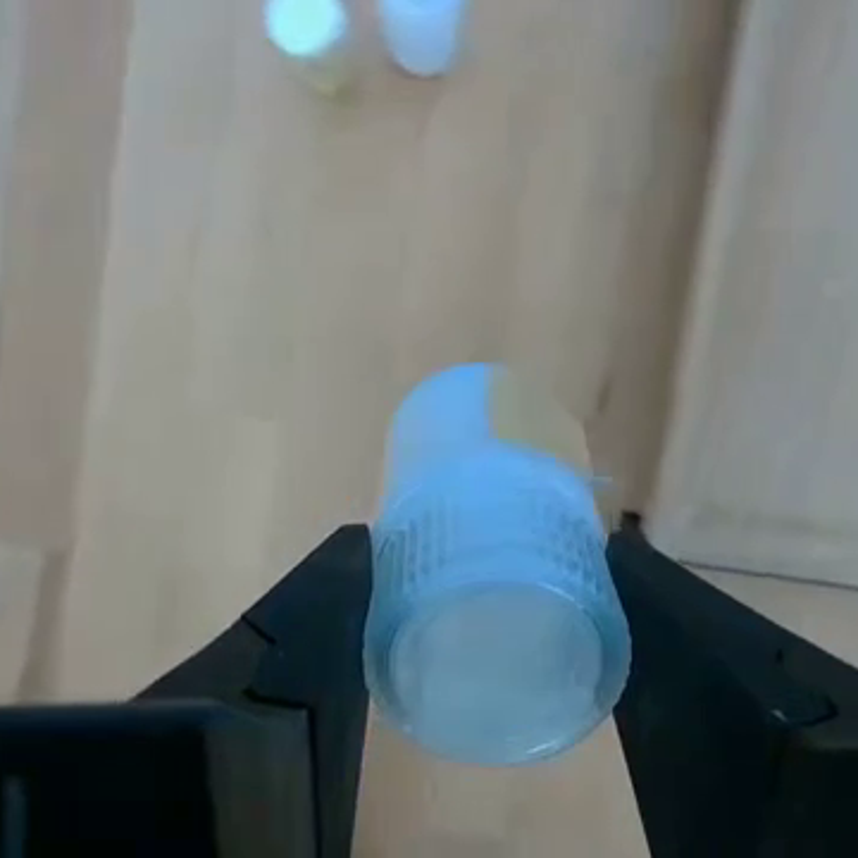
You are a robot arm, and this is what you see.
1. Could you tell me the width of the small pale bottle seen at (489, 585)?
28 mm.
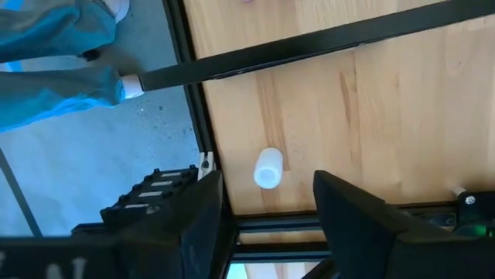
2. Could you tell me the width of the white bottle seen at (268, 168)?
34 mm.
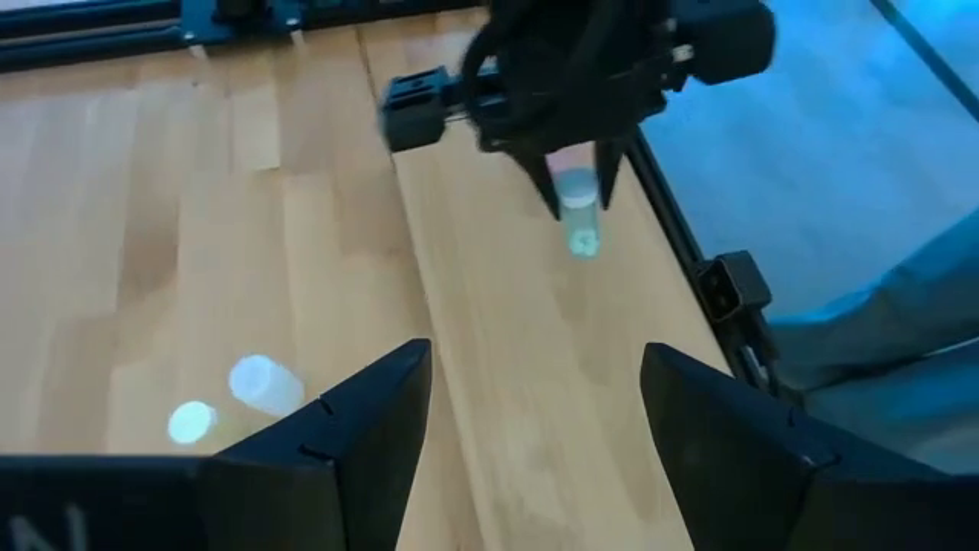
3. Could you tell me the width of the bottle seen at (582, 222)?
24 mm.
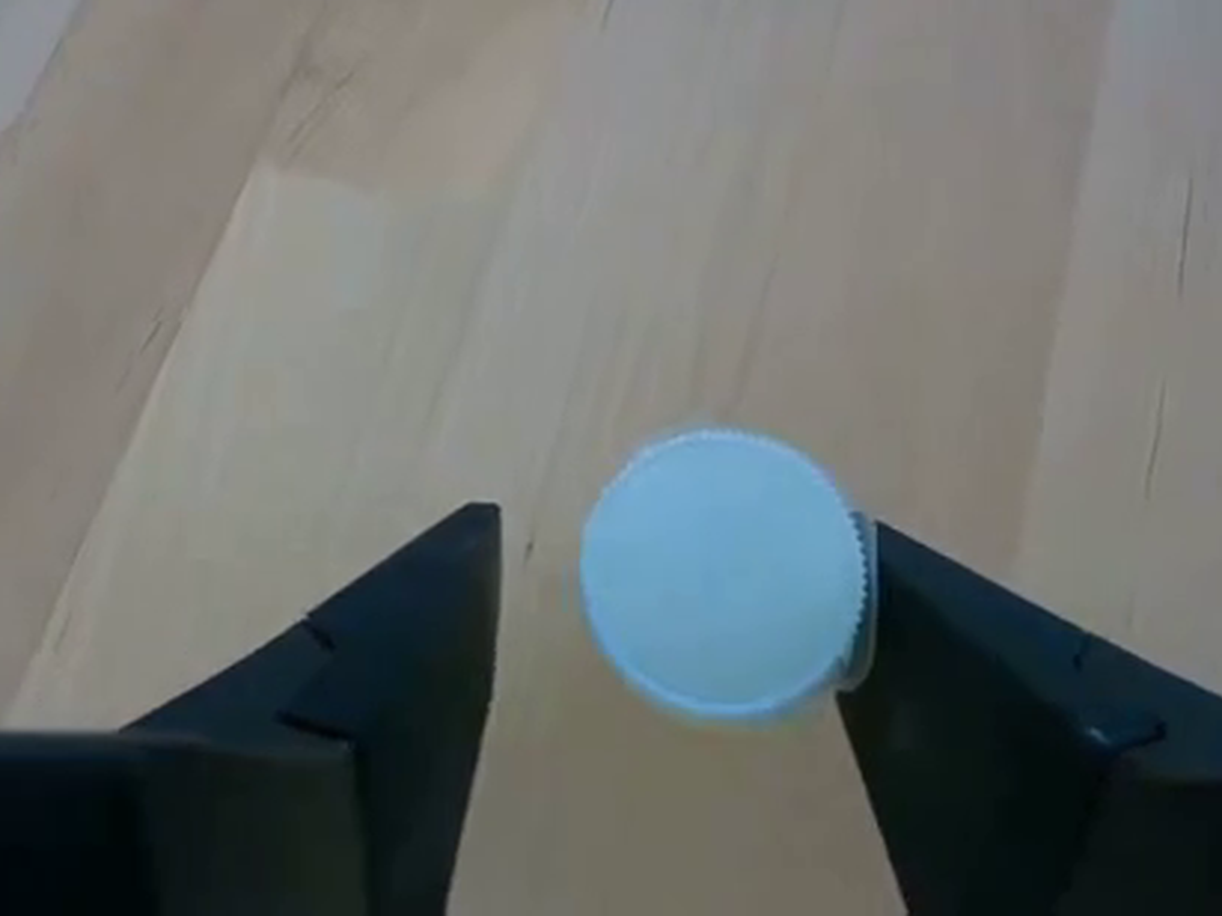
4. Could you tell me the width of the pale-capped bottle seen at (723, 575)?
26 mm.
